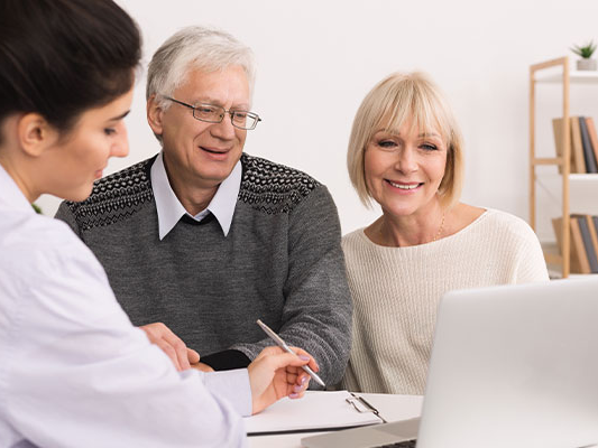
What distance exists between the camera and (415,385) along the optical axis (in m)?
1.95

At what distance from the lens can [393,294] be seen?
80.1 inches

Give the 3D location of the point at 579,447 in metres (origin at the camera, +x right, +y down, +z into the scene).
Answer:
(0.44, 0.35, 1.21)

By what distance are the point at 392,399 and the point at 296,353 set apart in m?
0.23

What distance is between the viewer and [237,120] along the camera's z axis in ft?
6.18

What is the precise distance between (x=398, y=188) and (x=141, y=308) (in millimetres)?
724

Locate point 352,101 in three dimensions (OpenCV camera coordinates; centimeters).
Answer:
(27, -62, 391)

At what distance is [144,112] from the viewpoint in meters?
3.68

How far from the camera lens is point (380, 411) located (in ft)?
4.61

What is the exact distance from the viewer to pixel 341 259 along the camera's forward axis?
1.89m

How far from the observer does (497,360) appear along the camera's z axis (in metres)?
1.05

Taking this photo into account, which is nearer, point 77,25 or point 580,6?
point 77,25

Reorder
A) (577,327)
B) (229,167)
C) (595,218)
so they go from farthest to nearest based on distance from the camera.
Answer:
(595,218), (229,167), (577,327)

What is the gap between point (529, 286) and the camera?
3.42 ft

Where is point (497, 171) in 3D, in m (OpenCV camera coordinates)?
(1.04, -0.27, 4.07)

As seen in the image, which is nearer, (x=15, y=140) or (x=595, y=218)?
(x=15, y=140)

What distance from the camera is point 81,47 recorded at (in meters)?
0.90

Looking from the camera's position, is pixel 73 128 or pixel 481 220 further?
pixel 481 220

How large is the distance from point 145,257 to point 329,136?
2.12 m

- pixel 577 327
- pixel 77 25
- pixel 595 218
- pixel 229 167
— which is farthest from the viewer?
pixel 595 218

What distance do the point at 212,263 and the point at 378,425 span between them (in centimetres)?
76

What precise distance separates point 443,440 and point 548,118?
334 centimetres

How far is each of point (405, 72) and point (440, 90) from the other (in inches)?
4.3
